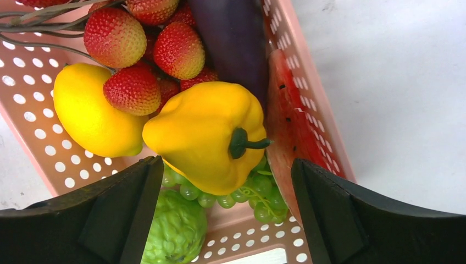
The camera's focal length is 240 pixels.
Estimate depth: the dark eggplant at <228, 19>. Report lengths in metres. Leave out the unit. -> 0.153
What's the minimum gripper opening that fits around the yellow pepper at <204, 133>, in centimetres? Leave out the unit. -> 7.5
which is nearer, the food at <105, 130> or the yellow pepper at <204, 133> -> yellow pepper
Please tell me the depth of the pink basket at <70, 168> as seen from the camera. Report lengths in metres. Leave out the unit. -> 0.198
